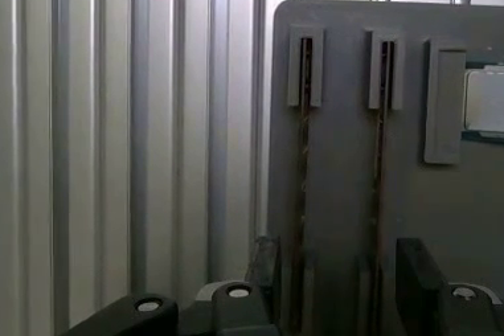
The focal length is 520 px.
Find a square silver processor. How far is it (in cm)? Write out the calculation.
Position in the image: (500, 109)
Edges: (501, 65), (501, 136)
Span in the image = 136 - 65 = 71 px
Real span ≈ 3.3 cm
Distance from the camera = focal length × real span / span in the image = 520 × 3.3 / 71 = 24.2 cm
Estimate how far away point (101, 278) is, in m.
0.267
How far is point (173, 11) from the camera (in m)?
0.256
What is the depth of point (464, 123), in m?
0.246
